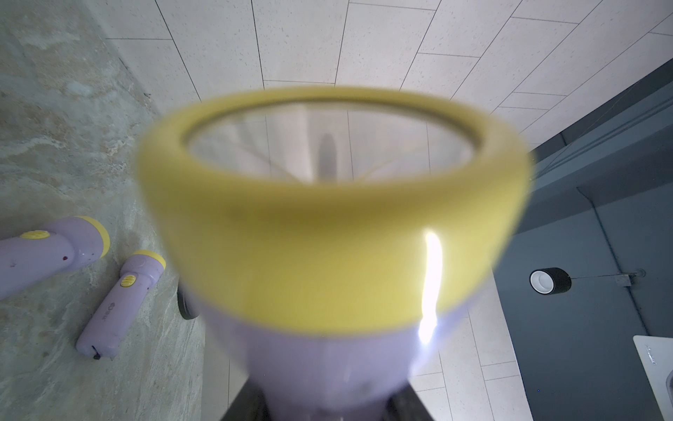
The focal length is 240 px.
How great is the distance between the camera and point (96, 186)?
277mm

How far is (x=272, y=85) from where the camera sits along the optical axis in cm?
42.5

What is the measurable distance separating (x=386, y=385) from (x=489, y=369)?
91.4 cm

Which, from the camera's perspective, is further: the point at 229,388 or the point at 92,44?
the point at 229,388

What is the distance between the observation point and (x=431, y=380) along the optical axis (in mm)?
698

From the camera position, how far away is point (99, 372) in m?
0.269

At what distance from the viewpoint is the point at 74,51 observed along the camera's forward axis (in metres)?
0.259

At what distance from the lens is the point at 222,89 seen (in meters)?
0.420

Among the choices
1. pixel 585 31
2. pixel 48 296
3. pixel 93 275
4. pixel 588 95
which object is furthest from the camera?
pixel 588 95

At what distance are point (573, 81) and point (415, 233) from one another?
2.142 ft

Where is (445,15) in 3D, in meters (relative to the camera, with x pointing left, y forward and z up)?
(-0.175, 0.347, 0.283)

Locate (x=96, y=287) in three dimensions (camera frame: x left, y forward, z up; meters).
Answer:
(0.265, 0.271, -0.071)

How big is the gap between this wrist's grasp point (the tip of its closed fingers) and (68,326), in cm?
29.9

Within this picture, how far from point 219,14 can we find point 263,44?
2.53 inches

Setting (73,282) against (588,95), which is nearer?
(73,282)

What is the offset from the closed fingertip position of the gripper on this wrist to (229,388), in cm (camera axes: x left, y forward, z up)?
(25.7, 52.3, -36.0)

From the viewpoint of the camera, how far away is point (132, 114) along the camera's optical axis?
0.347m

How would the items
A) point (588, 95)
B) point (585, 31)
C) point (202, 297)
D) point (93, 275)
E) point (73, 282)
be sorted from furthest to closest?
1. point (588, 95)
2. point (585, 31)
3. point (93, 275)
4. point (73, 282)
5. point (202, 297)

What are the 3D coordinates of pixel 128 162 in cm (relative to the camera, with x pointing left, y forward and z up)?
(28.1, 33.3, 7.8)

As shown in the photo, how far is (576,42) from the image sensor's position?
0.399 metres

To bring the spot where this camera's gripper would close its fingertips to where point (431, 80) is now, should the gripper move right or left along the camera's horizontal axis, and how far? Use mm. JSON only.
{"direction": "right", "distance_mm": 197}

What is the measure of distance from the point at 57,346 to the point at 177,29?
38.5cm

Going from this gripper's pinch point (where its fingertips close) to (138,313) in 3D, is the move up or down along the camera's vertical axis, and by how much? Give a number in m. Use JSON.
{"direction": "down", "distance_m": 0.075}

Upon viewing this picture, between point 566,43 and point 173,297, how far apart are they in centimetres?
80.7

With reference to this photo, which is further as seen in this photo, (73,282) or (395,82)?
(395,82)

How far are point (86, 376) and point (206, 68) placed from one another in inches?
16.46

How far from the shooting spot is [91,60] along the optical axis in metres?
0.279
